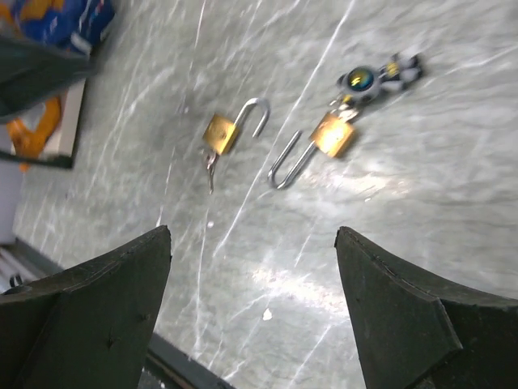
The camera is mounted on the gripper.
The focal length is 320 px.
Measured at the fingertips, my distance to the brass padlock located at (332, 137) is 0.126 m.
